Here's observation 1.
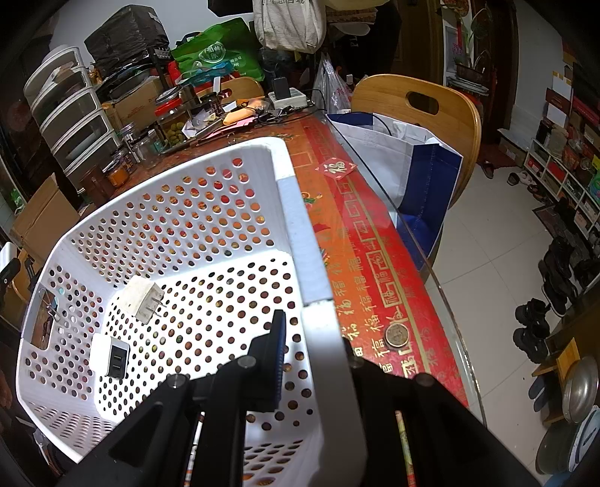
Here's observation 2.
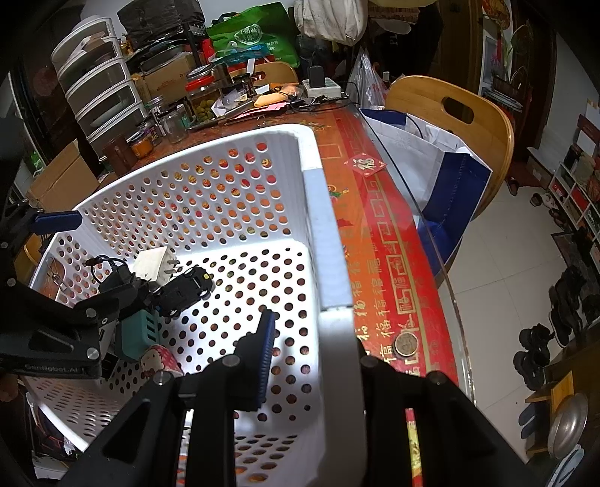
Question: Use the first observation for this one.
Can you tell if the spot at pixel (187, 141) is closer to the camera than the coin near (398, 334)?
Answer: No.

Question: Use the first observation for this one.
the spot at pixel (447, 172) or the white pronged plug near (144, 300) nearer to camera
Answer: Of the spot at pixel (447, 172) and the white pronged plug near (144, 300), the camera is closer to the white pronged plug near (144, 300).

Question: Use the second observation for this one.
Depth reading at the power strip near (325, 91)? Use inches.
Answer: From the lens, the power strip near (325, 91) is about 20.8 inches away.

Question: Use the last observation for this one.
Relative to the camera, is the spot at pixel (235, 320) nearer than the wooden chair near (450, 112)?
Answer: Yes.

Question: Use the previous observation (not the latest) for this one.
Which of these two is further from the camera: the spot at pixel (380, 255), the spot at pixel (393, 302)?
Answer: Between the spot at pixel (380, 255) and the spot at pixel (393, 302), the more distant from the lens is the spot at pixel (380, 255).

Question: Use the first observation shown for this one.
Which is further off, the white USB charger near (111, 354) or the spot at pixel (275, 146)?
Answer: Of the white USB charger near (111, 354) and the spot at pixel (275, 146), the one farther from the camera is the white USB charger near (111, 354).

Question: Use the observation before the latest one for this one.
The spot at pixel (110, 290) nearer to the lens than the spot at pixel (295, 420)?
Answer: No.

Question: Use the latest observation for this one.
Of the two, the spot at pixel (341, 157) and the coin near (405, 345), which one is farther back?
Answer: When the spot at pixel (341, 157) and the coin near (405, 345) are compared by camera distance, the farther is the spot at pixel (341, 157).

